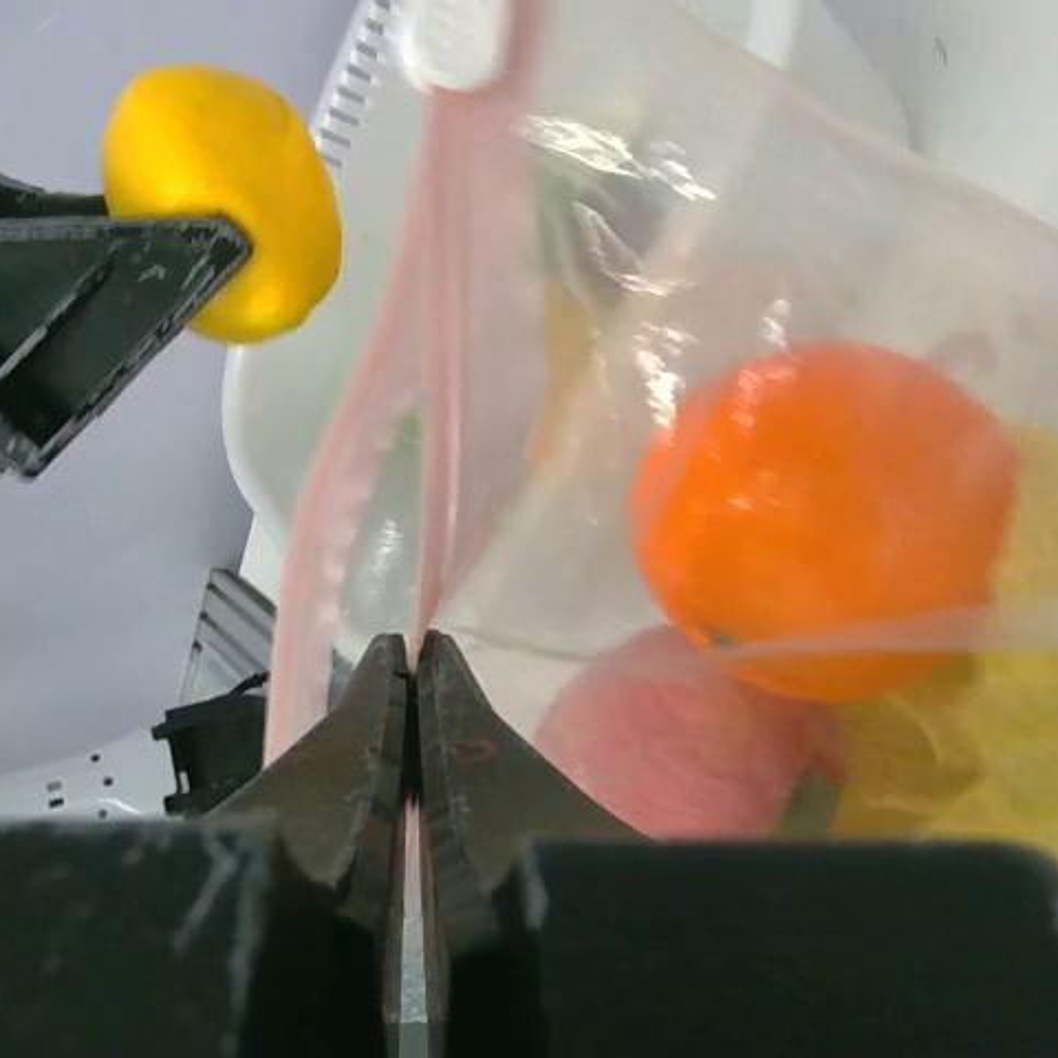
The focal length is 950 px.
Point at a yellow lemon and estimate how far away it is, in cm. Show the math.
Pixel: (210, 153)
Opposite edges: (143, 72), (307, 312)
Span in pixels = sqrt((307 - 143)^2 + (312 - 72)^2) = 291 px
Physical span: about 7.8 cm
Distance from the camera = focal length * physical span / span in pixels = 950 * 7.8 / 291 = 25.5 cm
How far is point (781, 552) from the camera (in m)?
0.153
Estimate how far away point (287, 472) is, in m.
0.539
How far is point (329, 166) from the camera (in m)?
0.519
